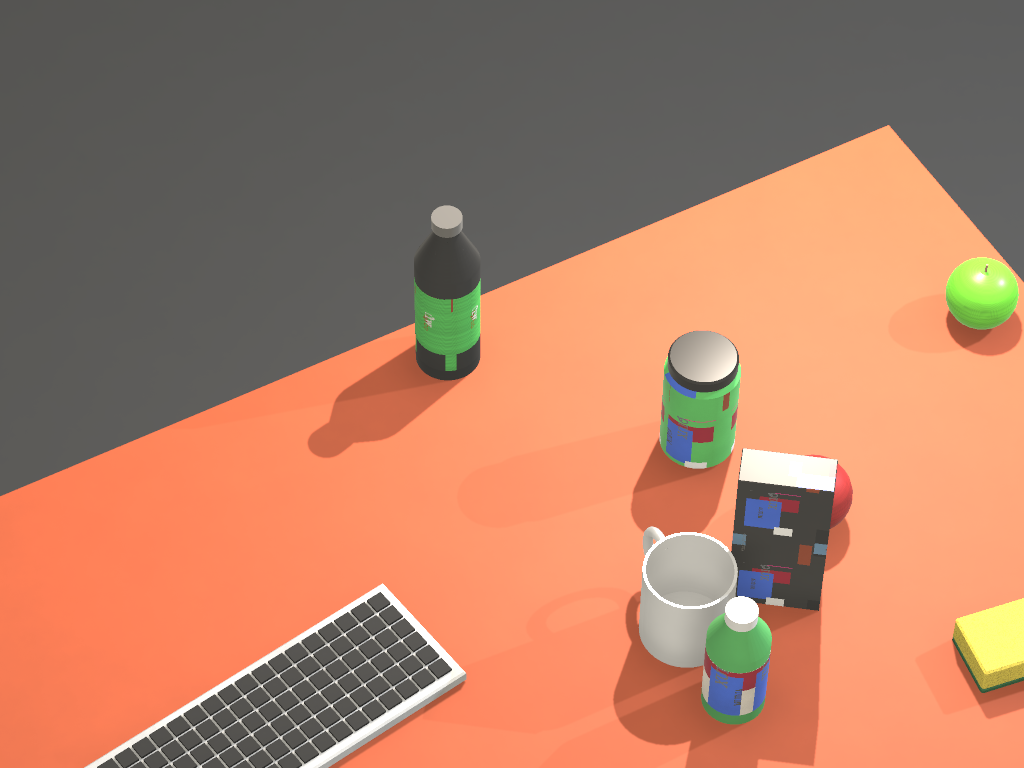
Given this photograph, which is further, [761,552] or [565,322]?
[565,322]

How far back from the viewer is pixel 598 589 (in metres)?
3.289

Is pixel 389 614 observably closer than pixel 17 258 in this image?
Yes

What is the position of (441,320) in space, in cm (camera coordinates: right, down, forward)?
(-6.9, -6.2, 337.8)

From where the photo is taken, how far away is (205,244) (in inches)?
175.61

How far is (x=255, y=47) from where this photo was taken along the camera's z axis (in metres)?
4.686

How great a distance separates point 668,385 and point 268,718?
19.68 inches

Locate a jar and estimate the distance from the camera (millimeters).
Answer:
(700, 399), 3291 millimeters

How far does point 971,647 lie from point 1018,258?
4.366 ft

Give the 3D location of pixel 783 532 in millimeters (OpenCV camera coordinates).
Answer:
(250, 137, 3188)

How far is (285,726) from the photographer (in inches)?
124.69

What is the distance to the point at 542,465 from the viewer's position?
338.2cm

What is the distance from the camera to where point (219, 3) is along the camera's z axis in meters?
4.738

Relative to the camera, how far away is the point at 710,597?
3.276 meters

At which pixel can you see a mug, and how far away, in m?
(683, 593), 3.281 m

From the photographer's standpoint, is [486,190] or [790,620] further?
[486,190]

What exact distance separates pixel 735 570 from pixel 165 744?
1.790 feet

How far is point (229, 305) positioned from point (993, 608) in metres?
1.446

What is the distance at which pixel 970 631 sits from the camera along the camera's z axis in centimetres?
322.0
